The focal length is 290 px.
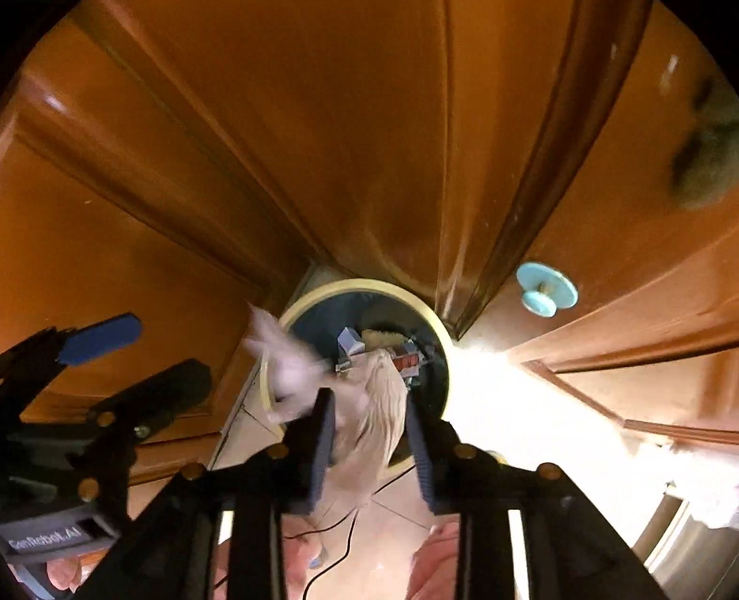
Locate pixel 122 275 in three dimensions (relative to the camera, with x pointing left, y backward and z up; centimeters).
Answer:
(25.9, -22.0, 3.2)

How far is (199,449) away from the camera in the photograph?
450 mm

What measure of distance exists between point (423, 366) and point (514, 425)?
21.4 cm

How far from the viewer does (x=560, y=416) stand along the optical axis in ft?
1.430

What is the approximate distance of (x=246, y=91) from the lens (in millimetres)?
126

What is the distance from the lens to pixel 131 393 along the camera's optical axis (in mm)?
71

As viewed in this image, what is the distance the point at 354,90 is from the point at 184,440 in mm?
560

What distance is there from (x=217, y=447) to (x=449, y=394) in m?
0.532

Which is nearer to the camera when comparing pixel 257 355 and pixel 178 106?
pixel 178 106

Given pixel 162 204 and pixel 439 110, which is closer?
pixel 439 110

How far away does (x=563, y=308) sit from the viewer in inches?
5.43

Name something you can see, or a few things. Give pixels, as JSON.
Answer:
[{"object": "crumpled beige tissue", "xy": [378, 407]}]

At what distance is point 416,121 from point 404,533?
0.631 metres

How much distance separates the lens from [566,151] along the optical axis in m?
0.065

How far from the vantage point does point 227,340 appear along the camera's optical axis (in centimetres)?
43.6

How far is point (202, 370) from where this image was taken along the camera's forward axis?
0.096 metres

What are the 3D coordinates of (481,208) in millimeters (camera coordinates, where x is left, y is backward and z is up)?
(-55, -130, 46)

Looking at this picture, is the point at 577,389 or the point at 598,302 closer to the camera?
the point at 598,302
